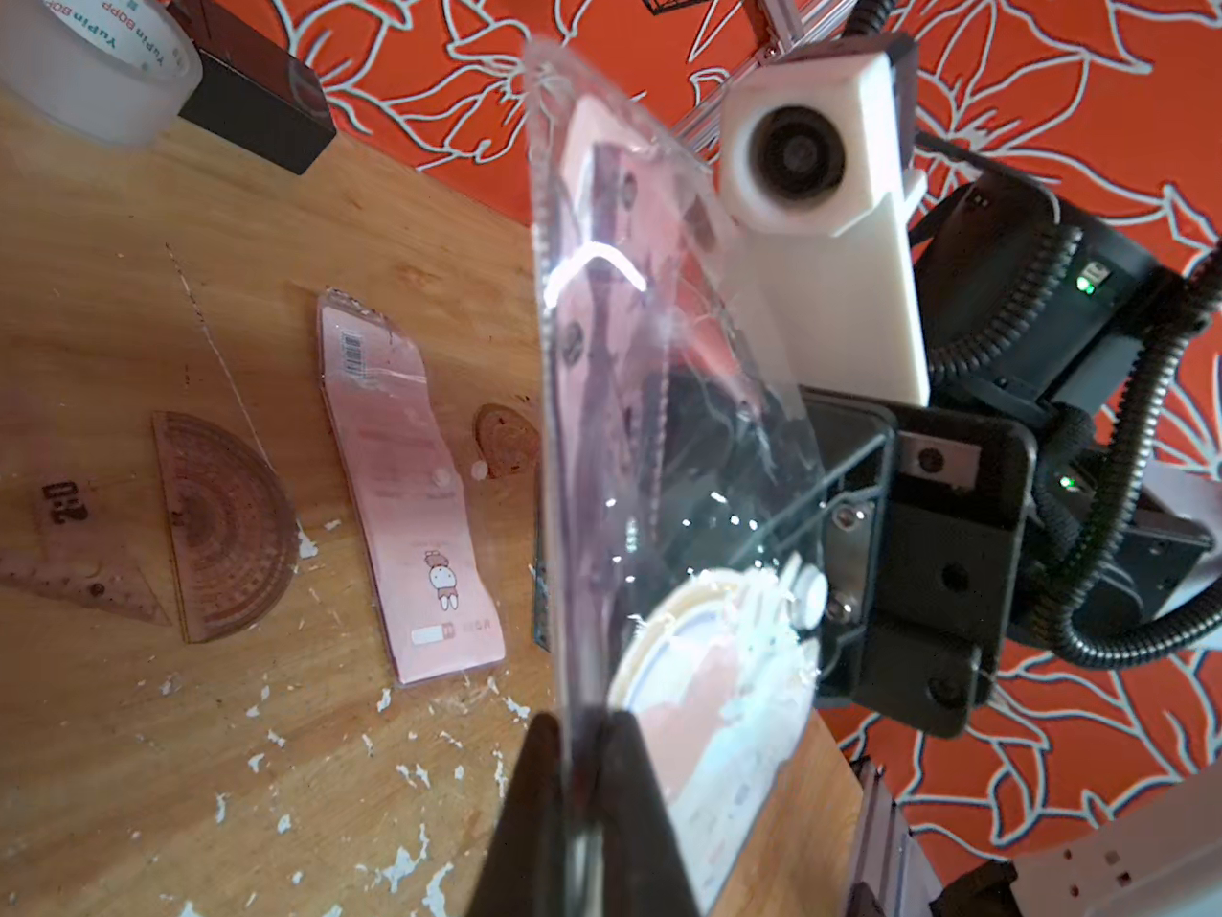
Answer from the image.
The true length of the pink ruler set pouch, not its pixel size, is 8.8 inches.
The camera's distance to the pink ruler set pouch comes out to 13.5 inches.
